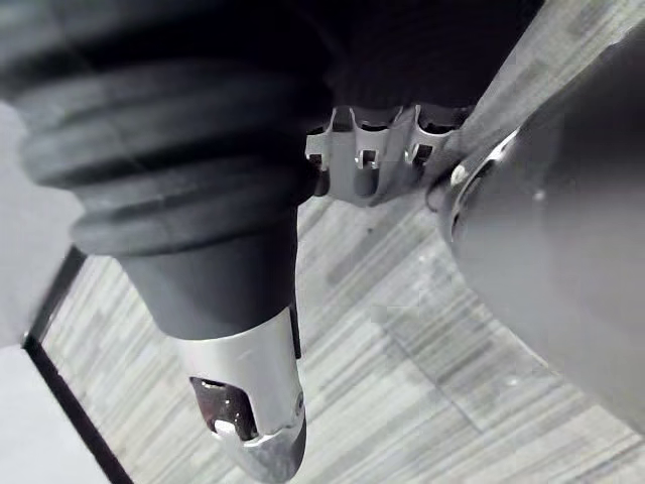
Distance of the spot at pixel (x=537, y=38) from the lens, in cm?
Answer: 46.3 centimeters.
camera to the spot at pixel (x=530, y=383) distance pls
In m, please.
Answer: 0.502 meters.
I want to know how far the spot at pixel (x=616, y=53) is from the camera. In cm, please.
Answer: 9.5 centimeters.
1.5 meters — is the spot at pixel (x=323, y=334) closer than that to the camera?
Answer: Yes.
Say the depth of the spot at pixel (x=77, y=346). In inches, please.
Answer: 38.3 inches.
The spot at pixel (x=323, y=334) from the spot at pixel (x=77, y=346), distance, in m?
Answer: 0.850 meters.
